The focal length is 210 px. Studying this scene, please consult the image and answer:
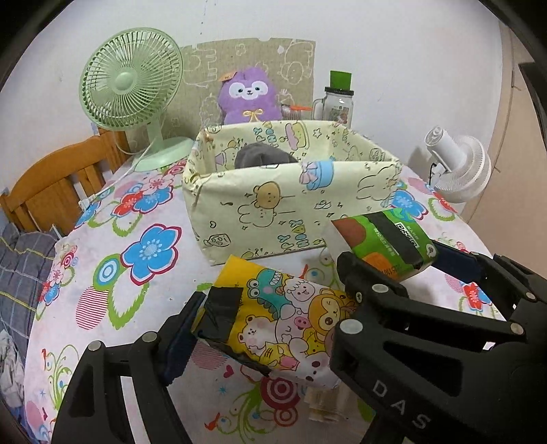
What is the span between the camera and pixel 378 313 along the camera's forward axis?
0.224 ft

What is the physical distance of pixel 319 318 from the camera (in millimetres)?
91

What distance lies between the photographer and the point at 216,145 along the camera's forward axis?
0.836ft

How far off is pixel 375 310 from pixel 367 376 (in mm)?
28

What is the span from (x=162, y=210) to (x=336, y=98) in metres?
0.437

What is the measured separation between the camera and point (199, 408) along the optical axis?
0.109 meters

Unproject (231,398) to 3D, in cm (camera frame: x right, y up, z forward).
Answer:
(-3.2, -11.6, 11.8)

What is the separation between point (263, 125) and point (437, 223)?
296mm

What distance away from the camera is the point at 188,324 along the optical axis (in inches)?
3.29

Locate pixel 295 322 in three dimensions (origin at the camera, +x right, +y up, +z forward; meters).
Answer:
(0.009, -0.038, 0.090)

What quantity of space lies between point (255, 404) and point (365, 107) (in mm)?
745

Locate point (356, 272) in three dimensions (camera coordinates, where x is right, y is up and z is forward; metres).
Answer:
(0.041, -0.017, 0.100)

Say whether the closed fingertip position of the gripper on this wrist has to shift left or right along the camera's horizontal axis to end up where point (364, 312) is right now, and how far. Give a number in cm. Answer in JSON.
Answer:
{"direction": "right", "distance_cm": 3.3}

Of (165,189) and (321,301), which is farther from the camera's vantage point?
(165,189)

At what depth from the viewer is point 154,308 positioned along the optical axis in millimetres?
169

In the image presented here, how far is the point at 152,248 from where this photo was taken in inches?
8.83

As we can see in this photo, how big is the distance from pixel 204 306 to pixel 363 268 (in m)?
0.080

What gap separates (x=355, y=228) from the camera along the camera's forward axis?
0.414 feet

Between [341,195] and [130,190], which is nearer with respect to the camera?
[341,195]

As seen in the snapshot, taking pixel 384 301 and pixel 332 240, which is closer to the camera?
pixel 384 301

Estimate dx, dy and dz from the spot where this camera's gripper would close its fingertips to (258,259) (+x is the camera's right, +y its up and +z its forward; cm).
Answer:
(-1.7, 1.4, 8.0)

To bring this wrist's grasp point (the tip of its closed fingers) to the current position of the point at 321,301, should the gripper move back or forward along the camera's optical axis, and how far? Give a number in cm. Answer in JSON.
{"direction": "back", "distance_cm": 3.5}

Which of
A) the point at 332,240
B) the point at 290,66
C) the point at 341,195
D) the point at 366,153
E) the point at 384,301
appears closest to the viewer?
the point at 384,301

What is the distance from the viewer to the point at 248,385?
0.126 meters

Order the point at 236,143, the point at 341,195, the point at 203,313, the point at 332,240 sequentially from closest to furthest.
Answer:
the point at 203,313 → the point at 332,240 → the point at 341,195 → the point at 236,143

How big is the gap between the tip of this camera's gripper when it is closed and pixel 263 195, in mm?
70

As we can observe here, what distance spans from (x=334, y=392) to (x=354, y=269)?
8.9 centimetres
